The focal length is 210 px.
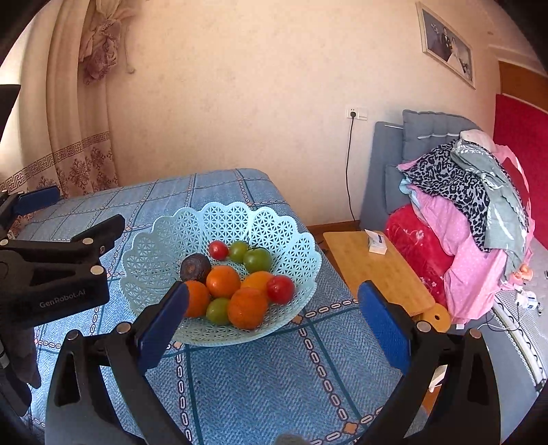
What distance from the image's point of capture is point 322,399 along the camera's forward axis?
5.07 inches

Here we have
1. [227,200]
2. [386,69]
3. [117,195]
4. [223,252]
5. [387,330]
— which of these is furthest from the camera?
[386,69]

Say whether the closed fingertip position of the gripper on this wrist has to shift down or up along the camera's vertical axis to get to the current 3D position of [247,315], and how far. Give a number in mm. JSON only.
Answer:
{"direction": "down", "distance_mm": 39}

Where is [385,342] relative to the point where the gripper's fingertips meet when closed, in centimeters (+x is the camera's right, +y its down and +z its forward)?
(4.9, 1.6, -5.6)

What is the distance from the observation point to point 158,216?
0.380 m

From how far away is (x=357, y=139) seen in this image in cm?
127.5

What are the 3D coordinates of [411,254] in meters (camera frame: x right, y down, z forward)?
(0.817, 0.178, 1.027)

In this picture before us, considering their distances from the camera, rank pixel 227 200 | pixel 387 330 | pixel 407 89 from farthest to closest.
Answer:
1. pixel 407 89
2. pixel 227 200
3. pixel 387 330

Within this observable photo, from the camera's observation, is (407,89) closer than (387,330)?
No

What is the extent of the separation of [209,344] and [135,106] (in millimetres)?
1291

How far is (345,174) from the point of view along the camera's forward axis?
139.7 cm

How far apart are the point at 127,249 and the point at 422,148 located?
1601 millimetres

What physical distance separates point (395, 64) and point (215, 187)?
159.1 centimetres

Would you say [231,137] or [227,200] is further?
[231,137]

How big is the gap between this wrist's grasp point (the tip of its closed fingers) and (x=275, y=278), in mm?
70

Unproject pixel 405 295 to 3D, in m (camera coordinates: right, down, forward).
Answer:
(0.560, 0.298, 0.715)

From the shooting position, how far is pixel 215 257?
0.264 m

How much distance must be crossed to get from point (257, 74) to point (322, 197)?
0.926 m

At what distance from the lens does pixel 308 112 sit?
1129mm

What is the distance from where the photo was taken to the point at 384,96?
1135 millimetres

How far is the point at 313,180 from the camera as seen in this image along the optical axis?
137.2 centimetres

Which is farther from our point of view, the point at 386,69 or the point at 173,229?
the point at 386,69

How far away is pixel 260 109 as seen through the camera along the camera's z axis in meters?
1.069

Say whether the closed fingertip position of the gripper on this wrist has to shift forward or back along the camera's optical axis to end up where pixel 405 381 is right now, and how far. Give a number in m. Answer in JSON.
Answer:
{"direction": "back", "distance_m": 0.089}

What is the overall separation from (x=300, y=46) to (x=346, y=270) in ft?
4.110

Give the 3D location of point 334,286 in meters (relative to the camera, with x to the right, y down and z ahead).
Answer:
(0.077, 0.076, 0.243)

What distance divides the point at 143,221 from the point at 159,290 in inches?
8.80
